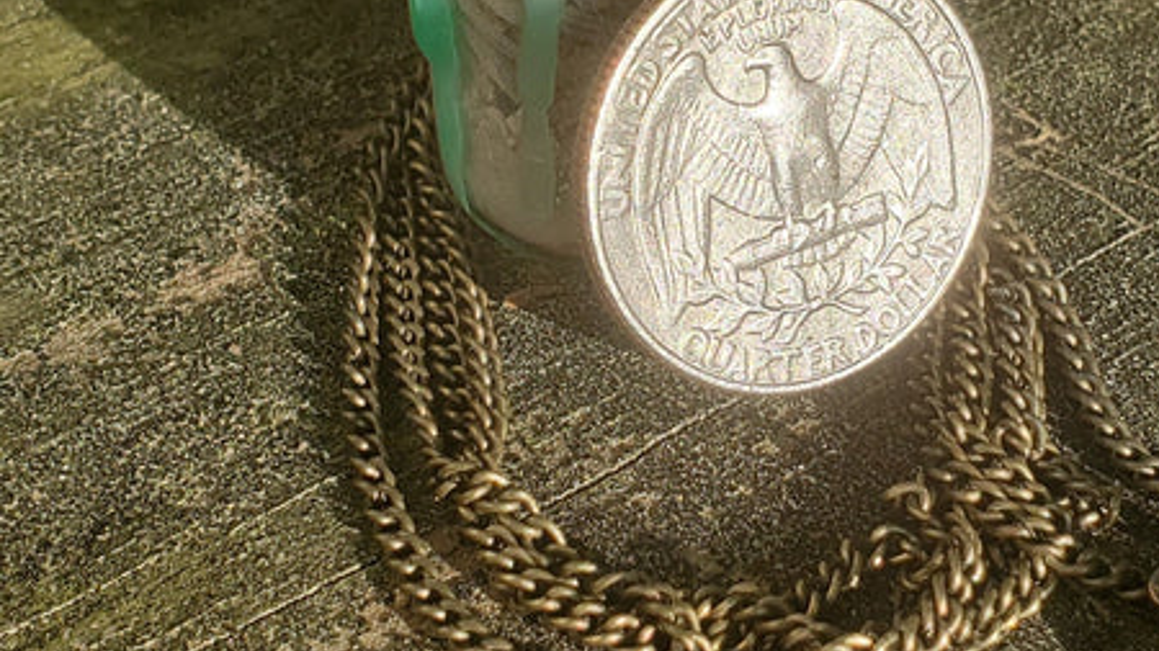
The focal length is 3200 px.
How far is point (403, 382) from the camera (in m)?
0.183
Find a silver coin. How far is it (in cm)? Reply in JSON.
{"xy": [784, 160], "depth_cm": 17.5}
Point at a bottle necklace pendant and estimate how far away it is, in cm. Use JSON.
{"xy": [717, 117], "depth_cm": 17.3}
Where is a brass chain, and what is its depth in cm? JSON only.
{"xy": [748, 626], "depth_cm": 17.1}
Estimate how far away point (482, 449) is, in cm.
17.9
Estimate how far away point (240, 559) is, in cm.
17.5
